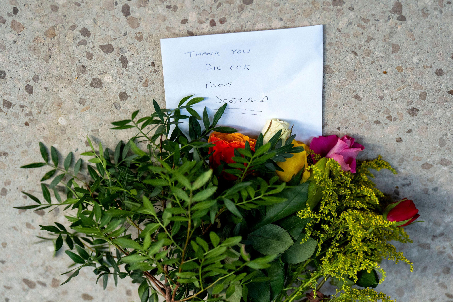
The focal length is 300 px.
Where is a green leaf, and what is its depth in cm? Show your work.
Location: (285, 206)
Endpoints: (251, 229), (308, 185)
Span in pixels = sqrt((308 - 251)**2 + (229 - 185)**2) = 72 px
Real span ~ 6.5 cm
Depth = focal length * real span / span in pixels = 300 * 6.5 / 72 = 27.1 cm
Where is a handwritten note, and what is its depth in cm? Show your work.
Location: (250, 76)
Endpoints: (163, 67), (320, 85)
Span in pixels = sqrt((320 - 163)**2 + (85 - 67)**2) = 158 px
Real span ~ 16.7 cm
Depth = focal length * real span / span in pixels = 300 * 16.7 / 158 = 31.7 cm
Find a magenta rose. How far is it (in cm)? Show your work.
Location: (337, 150)
Endpoints: (311, 142), (356, 156)
Span in pixels = sqrt((356 - 311)**2 + (156 - 142)**2) = 47 px
Real span ~ 4.7 cm
Depth = focal length * real span / span in pixels = 300 * 4.7 / 47 = 30.0 cm
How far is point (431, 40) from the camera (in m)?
0.299
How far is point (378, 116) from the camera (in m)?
0.318
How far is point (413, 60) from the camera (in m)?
0.304
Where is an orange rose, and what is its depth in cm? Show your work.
Location: (227, 148)
Endpoints: (211, 165), (241, 134)
Span in pixels = sqrt((241 - 211)**2 + (165 - 134)**2) = 43 px
Real span ~ 4.2 cm
Depth = focal length * real span / span in pixels = 300 * 4.2 / 43 = 29.3 cm
